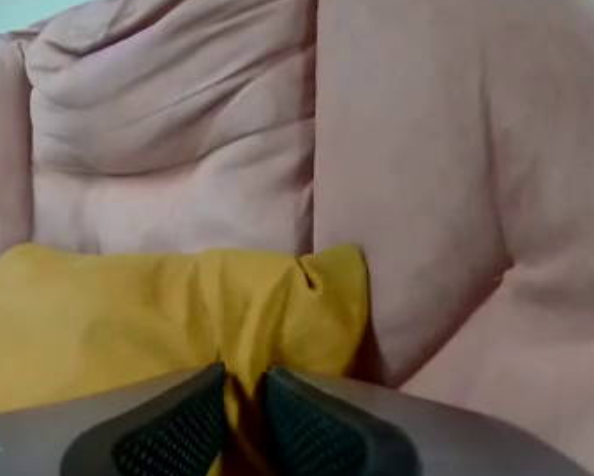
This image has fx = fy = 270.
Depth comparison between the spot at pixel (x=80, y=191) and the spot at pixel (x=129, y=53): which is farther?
the spot at pixel (x=80, y=191)
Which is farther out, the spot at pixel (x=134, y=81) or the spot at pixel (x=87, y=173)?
the spot at pixel (x=87, y=173)
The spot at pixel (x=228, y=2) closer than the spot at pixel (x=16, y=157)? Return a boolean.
true
